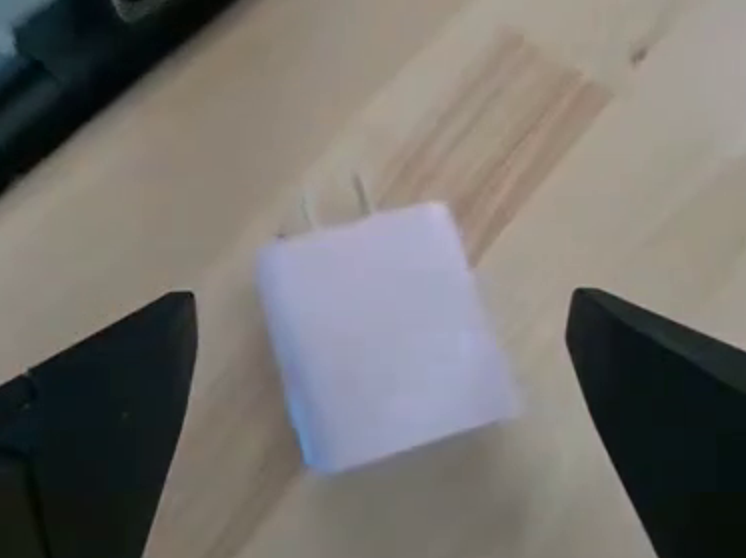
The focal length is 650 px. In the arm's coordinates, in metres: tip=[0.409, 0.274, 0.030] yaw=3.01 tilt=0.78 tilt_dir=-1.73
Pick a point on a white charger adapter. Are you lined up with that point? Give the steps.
White charger adapter: pixel (381, 333)
Spot straight below the gripper: (386, 336)
Gap right in the image ~ -0.001 m
Gap up in the image ~ 0.000 m
Image right, in the arm's axes = (cos(yaw), sin(yaw)) = (cos(3.01), sin(3.01)) = (-0.991, 0.131)
Image up, in the arm's axes = (-sin(yaw), cos(yaw)) = (-0.131, -0.991)
Move = gap right * image right + gap up * image up = -0.001 * (-0.991, 0.131) + 0.000 * (-0.131, -0.991) = (0.001, 0.000) m
Goal = tip + move = (0.409, 0.274) + (0.001, 0.000) = (0.410, 0.274) m
Distance to move = sqrt(0.001**2 + 0.000**2) = 0.001 m
Lined up (within 0.02 m)? 0.001 < 0.02, so yes
